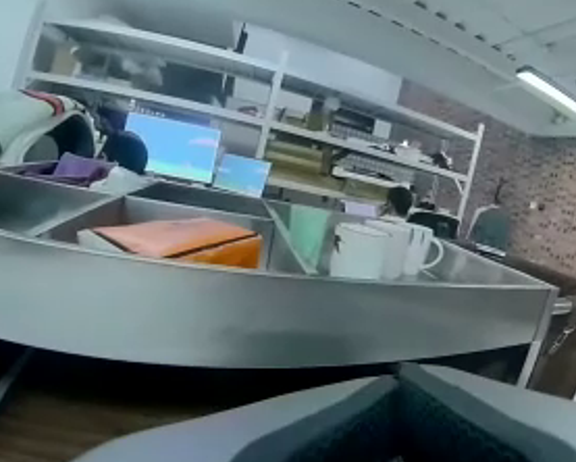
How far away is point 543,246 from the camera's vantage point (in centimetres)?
316.7

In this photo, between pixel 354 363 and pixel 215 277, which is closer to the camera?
pixel 215 277

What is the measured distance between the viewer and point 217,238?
11.66 inches

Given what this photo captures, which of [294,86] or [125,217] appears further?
[294,86]

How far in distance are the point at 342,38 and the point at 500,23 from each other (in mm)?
1522

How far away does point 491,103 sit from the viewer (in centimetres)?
311.4

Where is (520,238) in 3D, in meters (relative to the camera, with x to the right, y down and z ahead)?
(3.232, 0.128, 3.578)

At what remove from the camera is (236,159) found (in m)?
1.918

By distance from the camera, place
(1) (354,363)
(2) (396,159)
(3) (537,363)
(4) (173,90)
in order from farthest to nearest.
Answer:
(4) (173,90)
(2) (396,159)
(3) (537,363)
(1) (354,363)

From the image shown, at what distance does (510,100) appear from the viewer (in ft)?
10.155

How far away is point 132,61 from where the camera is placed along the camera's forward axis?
9.944 ft

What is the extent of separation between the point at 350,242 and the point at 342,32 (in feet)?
10.189

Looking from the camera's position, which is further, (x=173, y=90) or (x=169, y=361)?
(x=173, y=90)

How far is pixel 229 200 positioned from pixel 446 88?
3.437 metres

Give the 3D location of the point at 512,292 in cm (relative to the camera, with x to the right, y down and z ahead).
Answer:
(23.5, 7.0, 27.3)

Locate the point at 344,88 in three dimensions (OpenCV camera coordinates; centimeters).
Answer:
(39.5, -112.7, 231.8)

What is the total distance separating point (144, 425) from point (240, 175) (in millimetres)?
1592

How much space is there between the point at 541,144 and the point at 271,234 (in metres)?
4.718

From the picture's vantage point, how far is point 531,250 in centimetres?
335.7

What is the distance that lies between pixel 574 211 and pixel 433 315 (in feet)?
13.583

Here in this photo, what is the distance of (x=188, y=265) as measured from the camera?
0.212m

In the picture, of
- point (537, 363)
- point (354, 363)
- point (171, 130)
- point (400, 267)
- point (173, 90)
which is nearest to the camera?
point (354, 363)

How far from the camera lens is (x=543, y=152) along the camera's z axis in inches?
129.11
